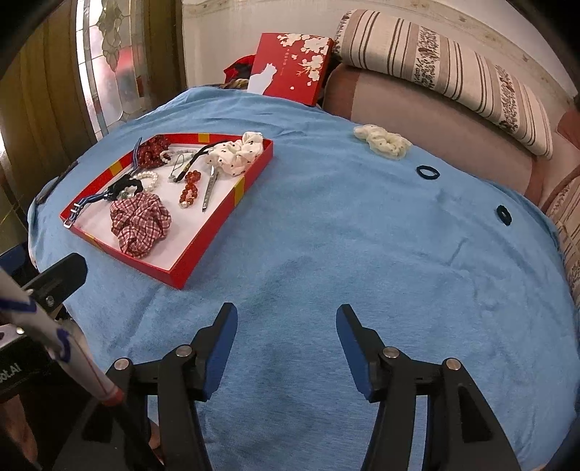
Of the tray at pixel <217, 225> and the cream scrunchie at pixel <382, 139>, which has the smaller depth?
Answer:
the tray
Which has the larger depth value, the point at <380, 125> or the point at <389, 264>?
Answer:
the point at <380, 125>
Estimate depth: the point at <210, 373>. (Unit: inches)
Answer:
2.7 inches
Give the 3D distance separating the cream scrunchie at pixel <382, 139> and the tray at pixel <217, 225>. (Unit: inches)
Answer:
14.7 inches
